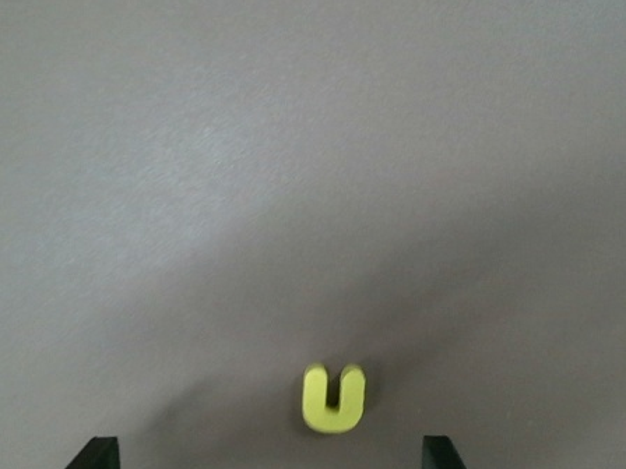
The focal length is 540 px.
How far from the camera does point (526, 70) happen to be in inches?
8.61

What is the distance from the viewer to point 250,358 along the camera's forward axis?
21.0 centimetres

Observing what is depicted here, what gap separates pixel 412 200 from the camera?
215mm

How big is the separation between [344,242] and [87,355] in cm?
10.8

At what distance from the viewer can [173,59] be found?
0.207m

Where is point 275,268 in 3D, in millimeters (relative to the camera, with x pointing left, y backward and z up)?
(14, -211, -13)

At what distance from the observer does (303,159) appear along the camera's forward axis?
0.211m

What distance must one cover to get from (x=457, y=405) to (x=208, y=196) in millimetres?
130

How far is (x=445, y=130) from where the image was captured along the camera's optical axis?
216 mm

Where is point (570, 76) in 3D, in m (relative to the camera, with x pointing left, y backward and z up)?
(-0.104, -0.220, 0.064)

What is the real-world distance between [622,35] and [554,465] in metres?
0.179

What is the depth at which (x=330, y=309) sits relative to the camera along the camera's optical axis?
0.698 ft

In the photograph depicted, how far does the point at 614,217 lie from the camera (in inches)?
8.77

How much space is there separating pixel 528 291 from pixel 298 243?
0.314 ft

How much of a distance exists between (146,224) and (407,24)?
0.128 m

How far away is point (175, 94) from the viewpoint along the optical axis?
0.678 feet

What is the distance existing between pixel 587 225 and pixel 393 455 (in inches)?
4.83

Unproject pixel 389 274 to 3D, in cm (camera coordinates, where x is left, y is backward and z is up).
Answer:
(-3.0, -21.5, -1.6)
